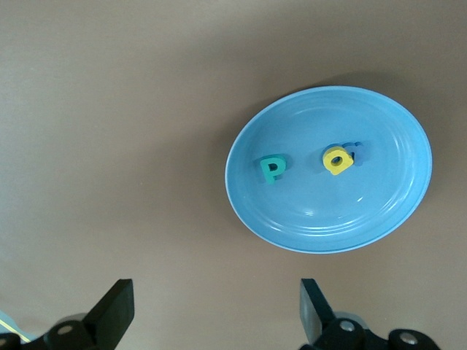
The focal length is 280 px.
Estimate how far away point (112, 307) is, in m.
0.123
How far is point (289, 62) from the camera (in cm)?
24.9
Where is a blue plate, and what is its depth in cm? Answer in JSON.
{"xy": [314, 211], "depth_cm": 32.3}
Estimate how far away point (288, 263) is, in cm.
38.4
